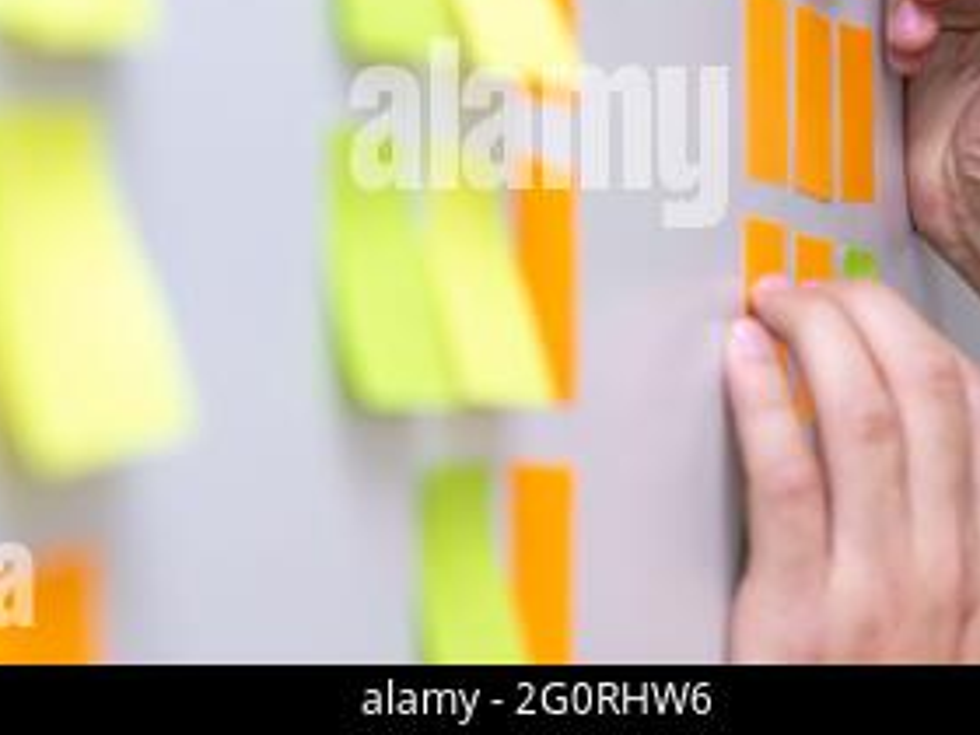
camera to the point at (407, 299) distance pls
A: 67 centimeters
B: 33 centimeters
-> A
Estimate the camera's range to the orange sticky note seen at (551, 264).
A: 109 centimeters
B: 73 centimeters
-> B
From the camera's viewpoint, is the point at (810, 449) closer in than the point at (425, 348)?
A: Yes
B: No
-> B
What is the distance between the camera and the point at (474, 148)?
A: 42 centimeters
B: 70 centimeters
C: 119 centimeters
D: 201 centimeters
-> B
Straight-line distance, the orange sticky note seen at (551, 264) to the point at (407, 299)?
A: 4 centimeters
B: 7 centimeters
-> B
